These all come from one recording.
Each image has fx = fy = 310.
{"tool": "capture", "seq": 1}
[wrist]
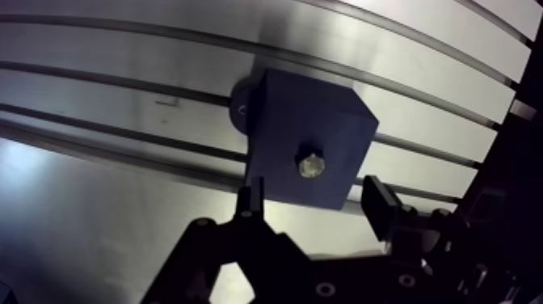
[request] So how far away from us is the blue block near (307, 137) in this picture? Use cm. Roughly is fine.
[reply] 19 cm.
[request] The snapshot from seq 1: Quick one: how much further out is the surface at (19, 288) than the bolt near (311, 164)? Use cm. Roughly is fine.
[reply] 22 cm.
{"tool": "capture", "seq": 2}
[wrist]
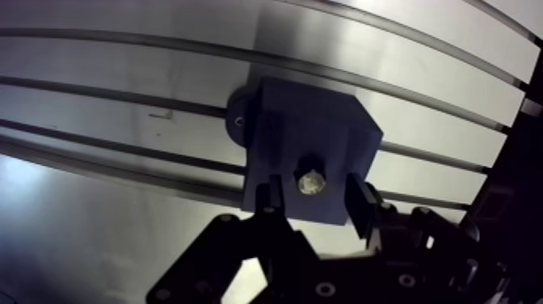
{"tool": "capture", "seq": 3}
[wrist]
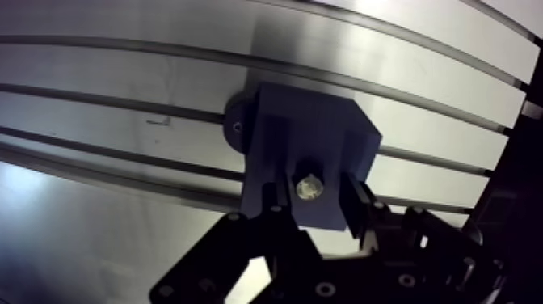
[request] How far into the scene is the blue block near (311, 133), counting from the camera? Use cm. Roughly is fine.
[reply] 17 cm.
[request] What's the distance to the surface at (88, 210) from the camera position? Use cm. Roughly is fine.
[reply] 28 cm.
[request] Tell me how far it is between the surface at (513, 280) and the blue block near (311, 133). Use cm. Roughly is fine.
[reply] 211 cm.
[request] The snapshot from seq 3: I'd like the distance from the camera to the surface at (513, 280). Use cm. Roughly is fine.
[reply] 134 cm.
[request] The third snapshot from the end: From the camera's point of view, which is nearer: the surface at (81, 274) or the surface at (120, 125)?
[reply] The surface at (120, 125).
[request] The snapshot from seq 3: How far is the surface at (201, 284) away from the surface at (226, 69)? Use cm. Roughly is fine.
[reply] 17 cm.
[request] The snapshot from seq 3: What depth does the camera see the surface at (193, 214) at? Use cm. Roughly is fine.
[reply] 28 cm.
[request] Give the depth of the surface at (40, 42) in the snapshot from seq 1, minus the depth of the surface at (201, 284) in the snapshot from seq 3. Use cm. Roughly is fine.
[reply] 13 cm.
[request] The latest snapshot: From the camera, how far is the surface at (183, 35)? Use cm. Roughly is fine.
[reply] 21 cm.
